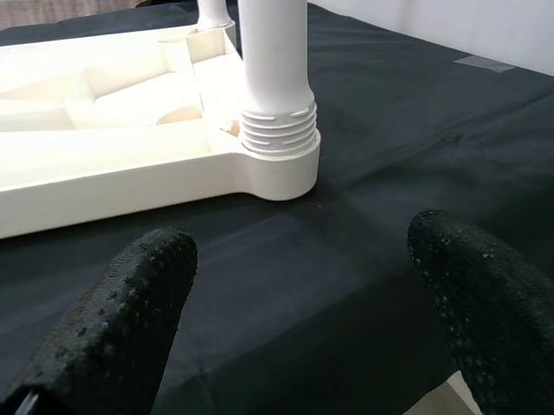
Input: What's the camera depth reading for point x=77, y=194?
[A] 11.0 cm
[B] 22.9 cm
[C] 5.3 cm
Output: B
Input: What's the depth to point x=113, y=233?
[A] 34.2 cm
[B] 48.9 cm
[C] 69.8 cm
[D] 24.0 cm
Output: D
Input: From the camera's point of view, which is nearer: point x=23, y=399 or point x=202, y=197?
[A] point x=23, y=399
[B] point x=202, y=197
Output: A
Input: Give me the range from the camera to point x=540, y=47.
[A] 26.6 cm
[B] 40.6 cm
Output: B
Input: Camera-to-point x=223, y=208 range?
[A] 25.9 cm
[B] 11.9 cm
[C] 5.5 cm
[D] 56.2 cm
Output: A
